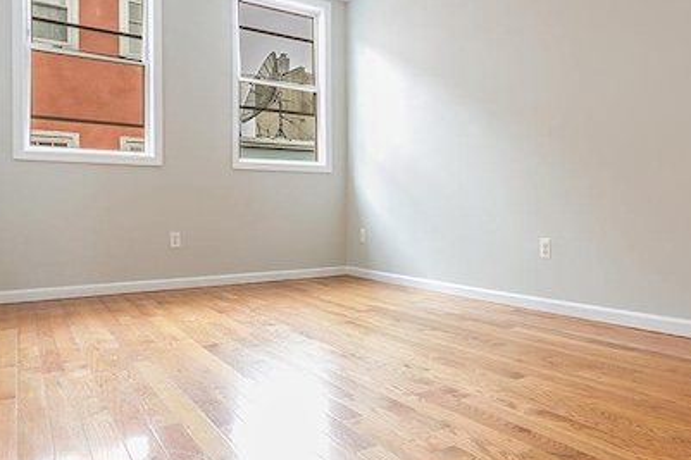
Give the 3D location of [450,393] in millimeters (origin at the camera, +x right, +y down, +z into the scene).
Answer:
(349, 537, 1706)

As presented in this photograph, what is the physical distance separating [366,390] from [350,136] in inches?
128

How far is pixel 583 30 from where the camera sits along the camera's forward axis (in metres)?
2.74

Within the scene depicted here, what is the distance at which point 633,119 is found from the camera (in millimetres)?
2538

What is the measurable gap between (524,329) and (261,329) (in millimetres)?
1327

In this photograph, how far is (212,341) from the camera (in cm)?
240

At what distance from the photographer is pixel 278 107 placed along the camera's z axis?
179 inches

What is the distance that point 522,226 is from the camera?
3.11 m

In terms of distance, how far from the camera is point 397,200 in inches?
163

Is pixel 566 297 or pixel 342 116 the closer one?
pixel 566 297

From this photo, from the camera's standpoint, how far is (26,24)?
11.2 ft

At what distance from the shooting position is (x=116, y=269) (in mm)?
3725

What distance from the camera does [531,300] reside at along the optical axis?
306cm

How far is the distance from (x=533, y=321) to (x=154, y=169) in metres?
2.83

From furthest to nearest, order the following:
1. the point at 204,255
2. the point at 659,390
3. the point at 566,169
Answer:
the point at 204,255 > the point at 566,169 > the point at 659,390

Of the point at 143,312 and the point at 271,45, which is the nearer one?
the point at 143,312

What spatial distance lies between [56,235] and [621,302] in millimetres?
3502

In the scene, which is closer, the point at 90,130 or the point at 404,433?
the point at 404,433

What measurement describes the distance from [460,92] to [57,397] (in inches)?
114

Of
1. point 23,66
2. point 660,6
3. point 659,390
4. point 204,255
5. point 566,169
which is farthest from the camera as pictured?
point 204,255

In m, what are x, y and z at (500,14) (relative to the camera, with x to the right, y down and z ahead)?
(0.99, -1.38, 3.20)

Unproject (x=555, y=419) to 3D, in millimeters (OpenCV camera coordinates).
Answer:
(607, 544, 1485)

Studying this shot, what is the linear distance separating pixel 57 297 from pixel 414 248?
2.52 m
